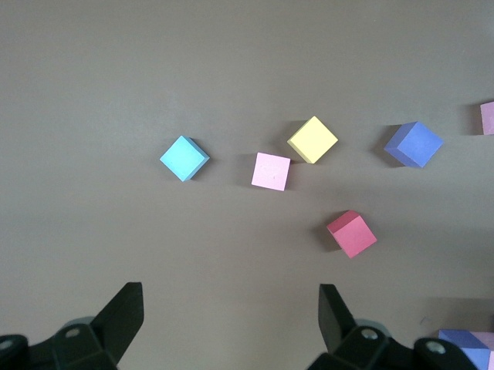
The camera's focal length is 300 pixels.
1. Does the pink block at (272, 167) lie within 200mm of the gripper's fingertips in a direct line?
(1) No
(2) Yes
(1) No
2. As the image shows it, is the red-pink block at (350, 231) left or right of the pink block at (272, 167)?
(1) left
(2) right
(2) right
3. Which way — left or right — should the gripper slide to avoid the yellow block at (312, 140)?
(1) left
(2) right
(1) left
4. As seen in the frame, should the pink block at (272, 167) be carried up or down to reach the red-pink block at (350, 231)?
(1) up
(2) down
(2) down
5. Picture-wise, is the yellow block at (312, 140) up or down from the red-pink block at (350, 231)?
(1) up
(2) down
(1) up
